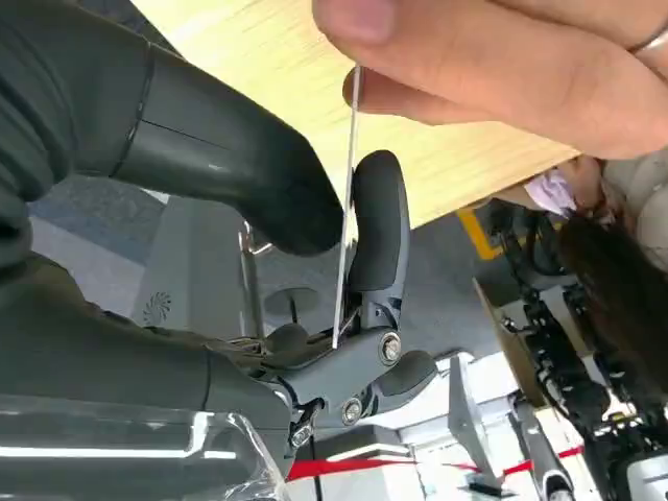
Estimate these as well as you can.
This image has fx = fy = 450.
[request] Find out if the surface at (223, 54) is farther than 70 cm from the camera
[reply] No
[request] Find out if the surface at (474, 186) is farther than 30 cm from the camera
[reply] Yes
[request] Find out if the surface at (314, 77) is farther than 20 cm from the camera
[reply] Yes
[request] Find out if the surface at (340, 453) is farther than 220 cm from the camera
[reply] Yes
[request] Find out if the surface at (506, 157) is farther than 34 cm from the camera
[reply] Yes
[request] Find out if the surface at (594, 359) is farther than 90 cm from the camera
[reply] Yes
